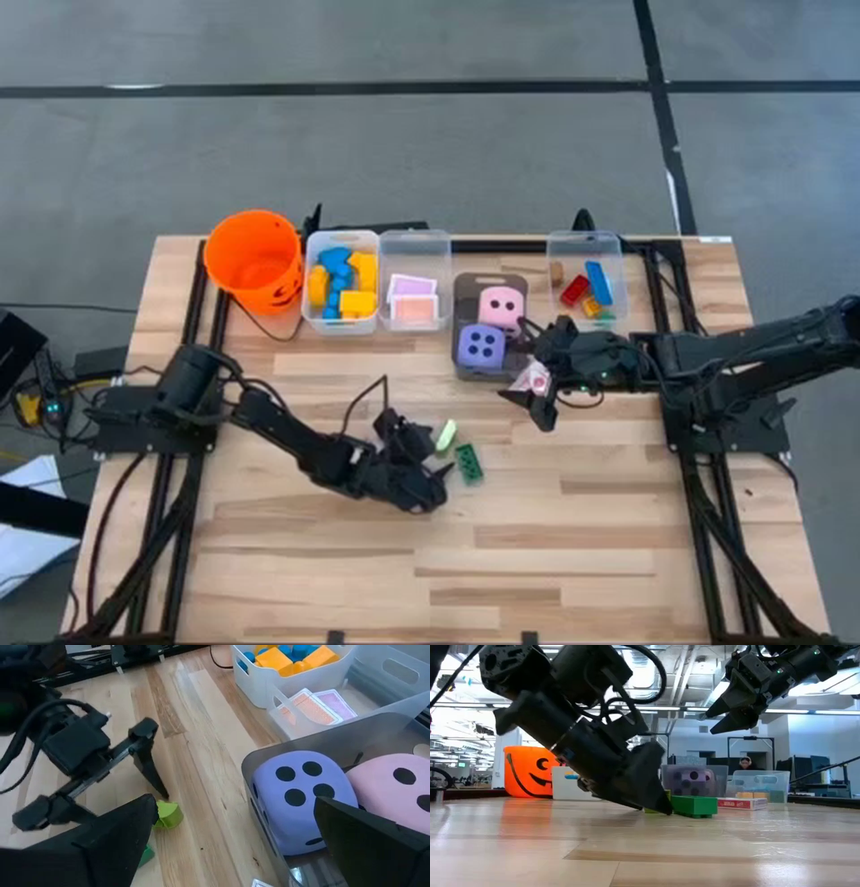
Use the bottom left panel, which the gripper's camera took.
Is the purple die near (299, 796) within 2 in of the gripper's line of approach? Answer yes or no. No
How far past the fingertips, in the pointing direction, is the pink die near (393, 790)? About 2.7 in, forward only.
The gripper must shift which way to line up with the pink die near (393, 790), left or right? My answer: right.
